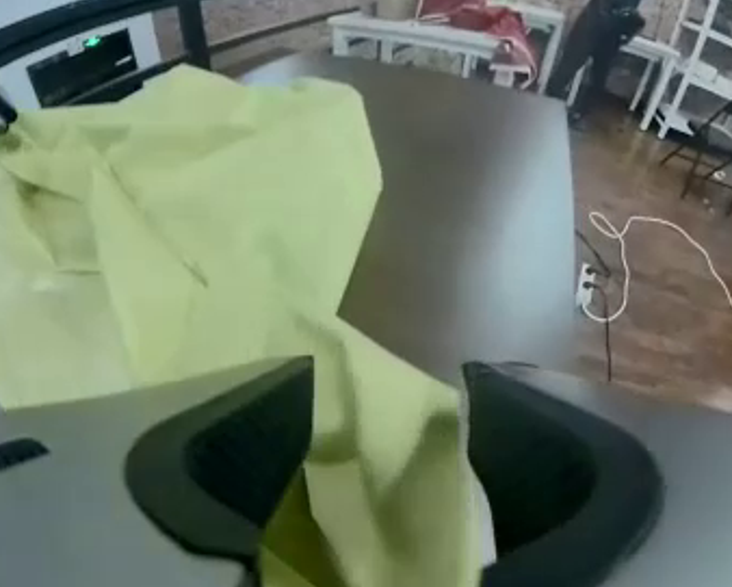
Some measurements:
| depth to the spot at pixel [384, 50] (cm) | 156.2 |
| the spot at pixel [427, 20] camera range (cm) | 98.7 |
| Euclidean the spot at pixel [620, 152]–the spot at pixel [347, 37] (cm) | 203.7 |
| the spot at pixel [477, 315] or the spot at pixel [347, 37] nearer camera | spot at pixel [477, 315] |
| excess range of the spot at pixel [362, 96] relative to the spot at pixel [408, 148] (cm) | 11.0 |
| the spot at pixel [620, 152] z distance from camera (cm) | 178.7 |
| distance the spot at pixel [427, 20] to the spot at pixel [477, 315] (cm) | 131.2 |
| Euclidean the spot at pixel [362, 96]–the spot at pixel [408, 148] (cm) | 20.8 |
